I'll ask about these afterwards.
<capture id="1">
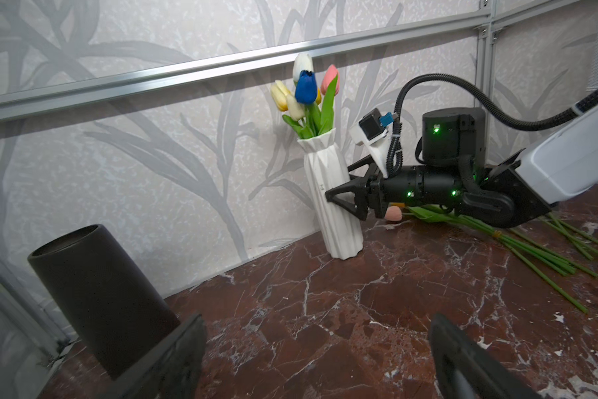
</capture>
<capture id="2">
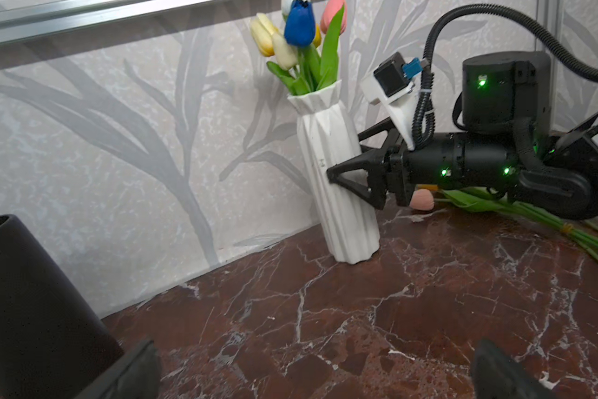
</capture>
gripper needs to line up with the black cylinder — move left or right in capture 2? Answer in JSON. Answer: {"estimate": "left"}
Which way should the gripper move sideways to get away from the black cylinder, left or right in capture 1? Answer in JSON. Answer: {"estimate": "right"}
